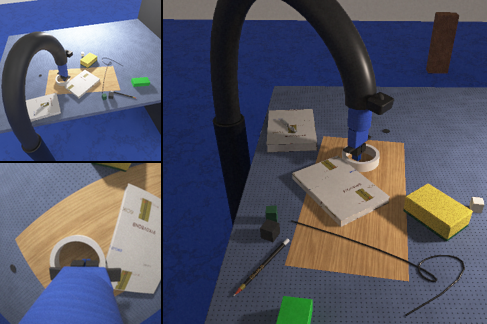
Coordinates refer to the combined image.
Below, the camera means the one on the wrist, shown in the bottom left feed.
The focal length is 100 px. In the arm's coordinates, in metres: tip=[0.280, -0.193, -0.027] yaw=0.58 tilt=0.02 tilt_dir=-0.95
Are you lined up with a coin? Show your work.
Coin: pixel (13, 268)
Where the gripper would land: (86, 261)
Gap right in the picture: about -0.181 m
Gap up in the picture: about -0.027 m
Picture right, in the arm's axes = (cos(yaw), sin(yaw)) = (cos(0.58), sin(0.58)) = (0.836, 0.548)
Picture up, in the arm's axes = (-sin(yaw), cos(yaw)) = (-0.548, 0.836)
Move = gap right * picture right + gap up * picture up = -0.181 * (0.836, 0.548) + (-0.027) * (-0.548, 0.836) = (-0.137, -0.122) m
New position = tip + move = (0.280, -0.193) + (-0.137, -0.122) = (0.143, -0.315) m
Distance to move = sqrt((-0.137)^2 + (-0.122)^2) = 0.183 m
Lined up (within 0.02 m)? 0.183 >= 0.02, so no
